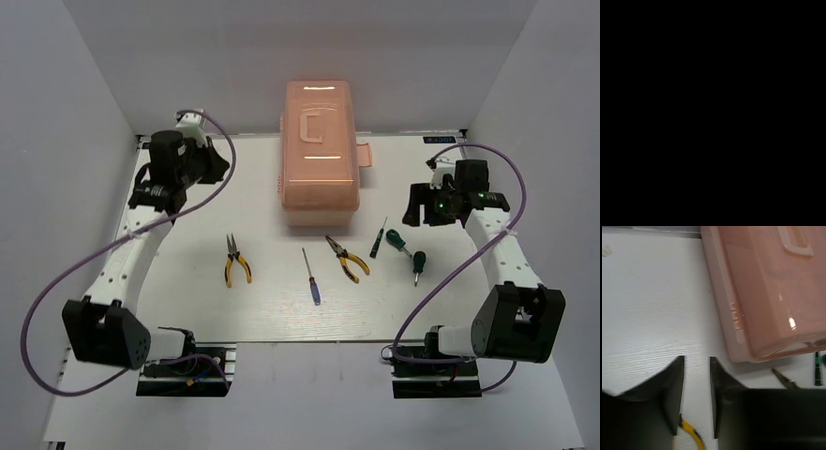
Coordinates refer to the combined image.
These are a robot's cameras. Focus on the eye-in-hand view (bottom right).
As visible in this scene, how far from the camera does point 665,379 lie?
92 mm

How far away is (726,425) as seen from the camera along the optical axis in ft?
0.188

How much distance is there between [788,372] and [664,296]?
1.224ft

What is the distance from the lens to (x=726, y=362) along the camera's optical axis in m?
0.440

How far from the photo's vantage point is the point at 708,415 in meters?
0.392

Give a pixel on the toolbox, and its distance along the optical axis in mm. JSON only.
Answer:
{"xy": [781, 291], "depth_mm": 277}

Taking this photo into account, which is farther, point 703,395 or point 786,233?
point 703,395

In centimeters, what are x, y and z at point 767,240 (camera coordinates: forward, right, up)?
(29.9, 8.5, 15.7)

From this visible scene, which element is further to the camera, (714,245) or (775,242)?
(714,245)

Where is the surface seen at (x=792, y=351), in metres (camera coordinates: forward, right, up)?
(0.352, 0.147, -0.025)

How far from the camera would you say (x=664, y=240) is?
18.74 inches

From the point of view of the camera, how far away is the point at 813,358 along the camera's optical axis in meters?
0.535

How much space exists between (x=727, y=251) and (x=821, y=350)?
28.6 cm

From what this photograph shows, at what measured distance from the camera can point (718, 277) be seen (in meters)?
0.403

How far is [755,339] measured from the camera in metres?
0.313

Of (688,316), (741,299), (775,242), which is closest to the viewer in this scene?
(775,242)

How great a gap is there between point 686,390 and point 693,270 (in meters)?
0.303

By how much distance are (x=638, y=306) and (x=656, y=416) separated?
1.257 ft
